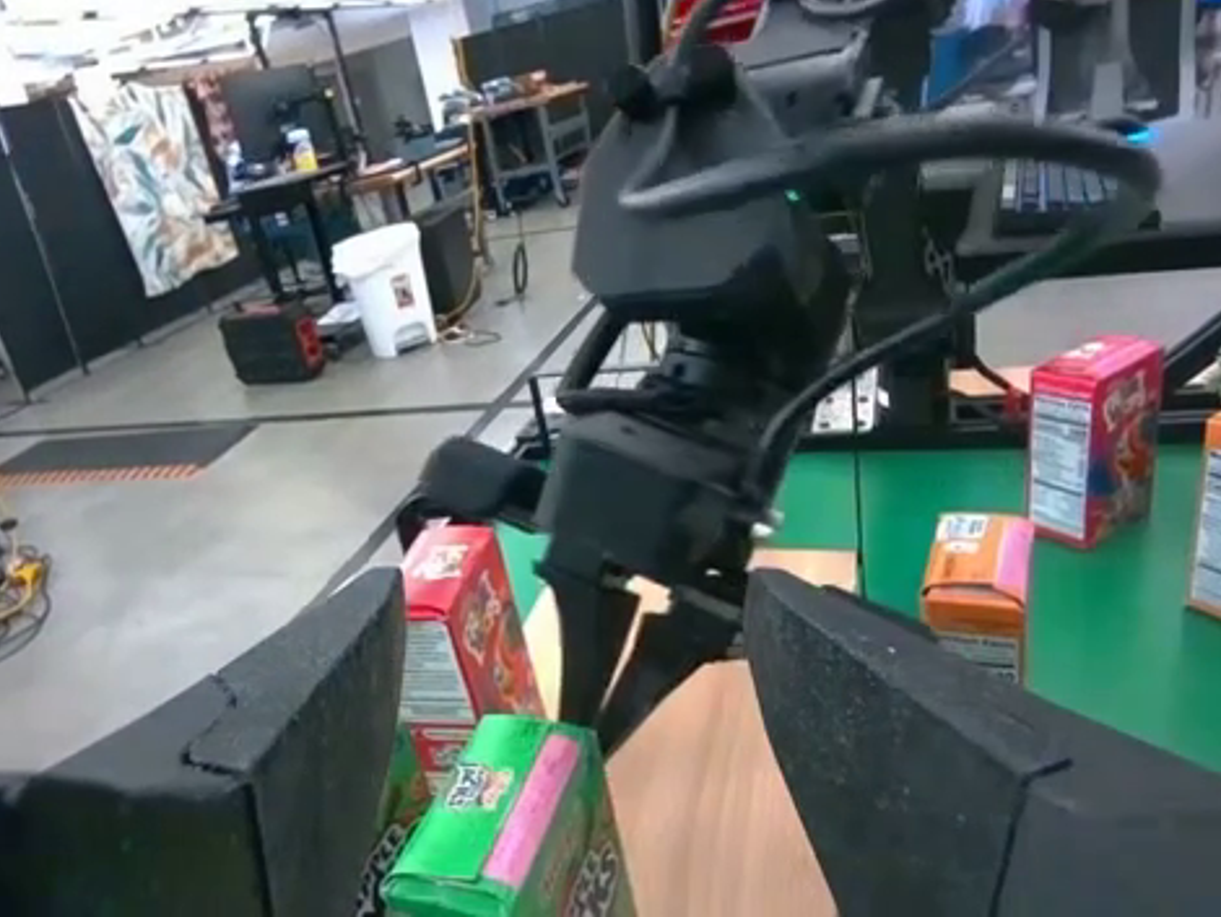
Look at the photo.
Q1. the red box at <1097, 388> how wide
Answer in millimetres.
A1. 81 mm

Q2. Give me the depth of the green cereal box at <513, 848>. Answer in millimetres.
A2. 238 mm

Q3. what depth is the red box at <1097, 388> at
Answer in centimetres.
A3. 51.0 cm

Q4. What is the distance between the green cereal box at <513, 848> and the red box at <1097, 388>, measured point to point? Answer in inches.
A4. 18.8 in

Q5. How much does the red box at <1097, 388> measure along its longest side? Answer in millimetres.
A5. 136 mm

